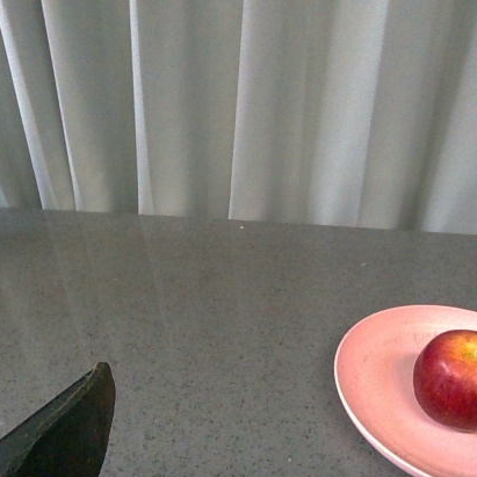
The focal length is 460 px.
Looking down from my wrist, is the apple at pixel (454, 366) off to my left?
Nope
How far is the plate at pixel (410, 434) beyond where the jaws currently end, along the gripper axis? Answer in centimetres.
About 19.0 cm
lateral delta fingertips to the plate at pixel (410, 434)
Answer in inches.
4.8 in right
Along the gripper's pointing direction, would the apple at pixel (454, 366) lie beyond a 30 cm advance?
Nope
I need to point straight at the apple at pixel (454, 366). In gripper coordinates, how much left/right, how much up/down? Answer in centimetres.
14.7 cm right and 16.4 cm down
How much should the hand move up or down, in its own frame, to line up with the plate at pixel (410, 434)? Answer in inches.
8.9 in down
